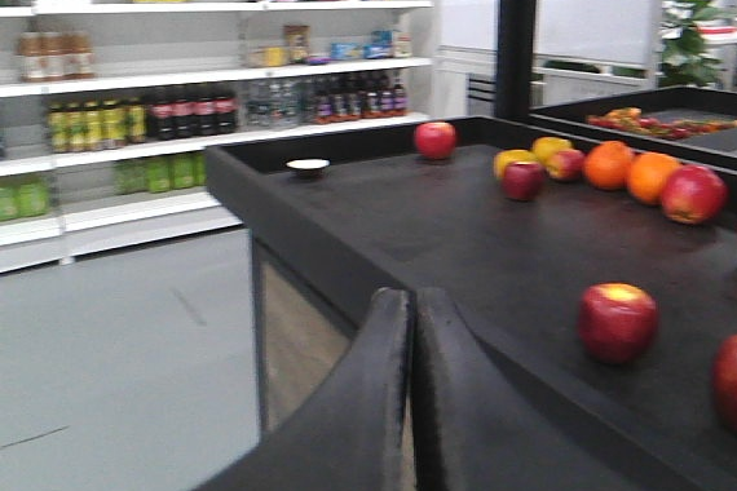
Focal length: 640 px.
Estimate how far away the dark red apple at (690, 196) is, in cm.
98.0
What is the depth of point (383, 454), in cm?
6.7
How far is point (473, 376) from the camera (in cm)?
8.5
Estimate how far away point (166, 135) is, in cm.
294.4
